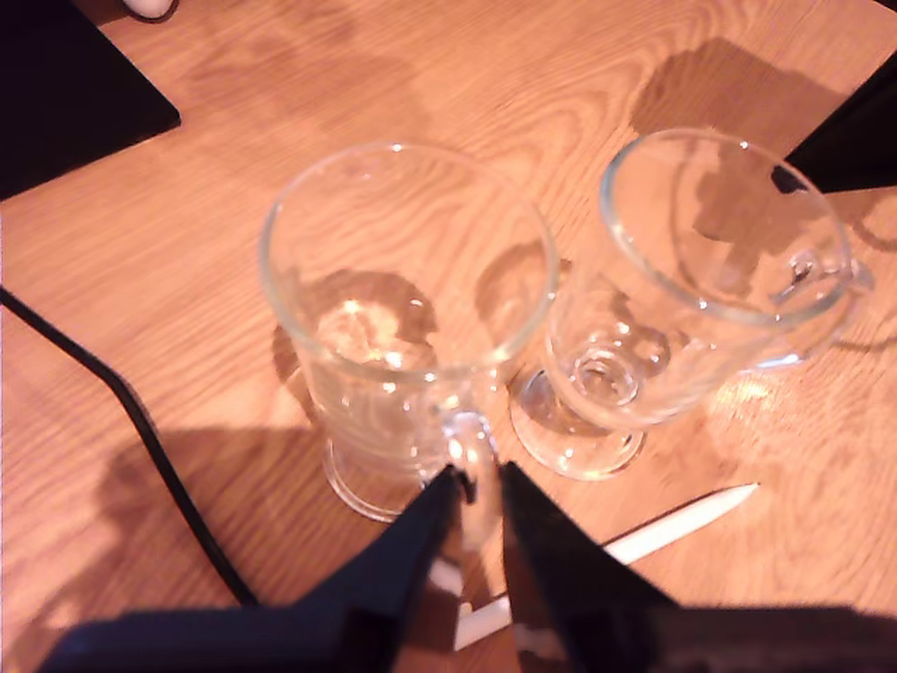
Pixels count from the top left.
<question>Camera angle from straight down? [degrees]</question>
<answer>33°.</answer>
